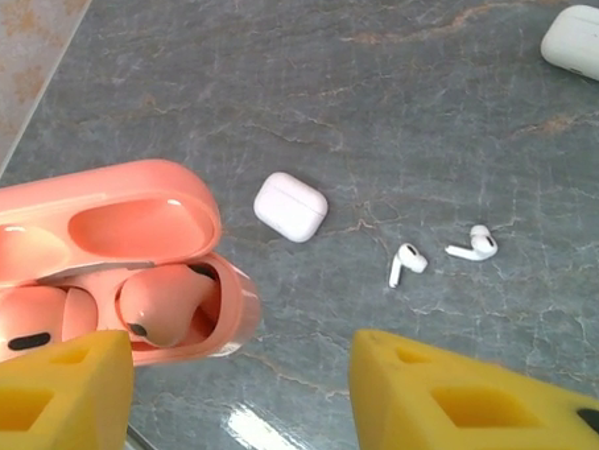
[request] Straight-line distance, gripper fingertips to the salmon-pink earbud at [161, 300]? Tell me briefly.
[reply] The distance from the fingertips to the salmon-pink earbud at [161, 300] is 1.8 centimetres.
